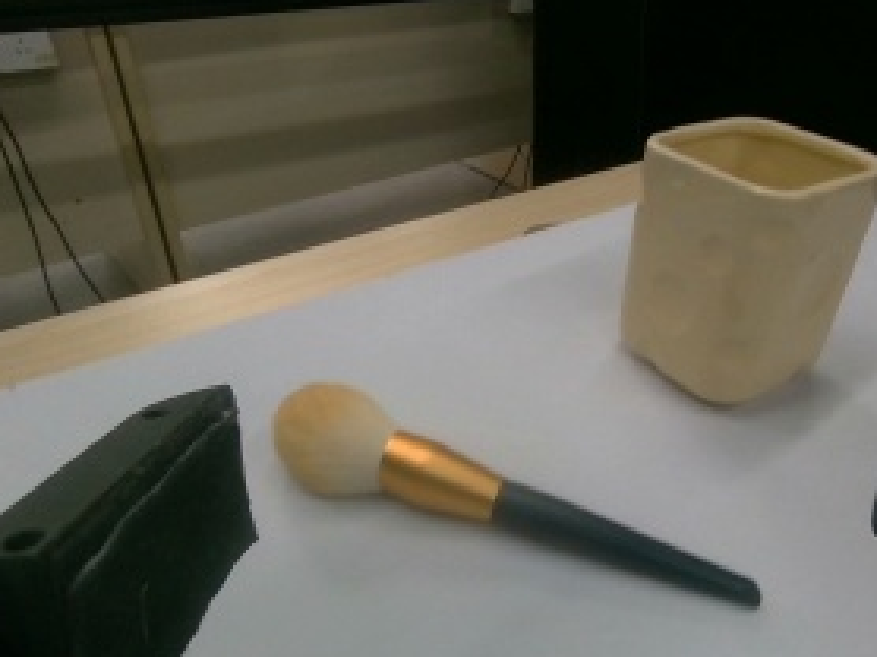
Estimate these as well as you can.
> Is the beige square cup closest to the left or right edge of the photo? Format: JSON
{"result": "right"}
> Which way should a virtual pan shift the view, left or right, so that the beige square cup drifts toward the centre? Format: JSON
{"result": "right"}
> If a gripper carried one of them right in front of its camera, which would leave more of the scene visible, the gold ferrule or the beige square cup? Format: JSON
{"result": "the gold ferrule"}
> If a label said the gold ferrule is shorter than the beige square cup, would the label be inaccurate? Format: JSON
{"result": "no"}
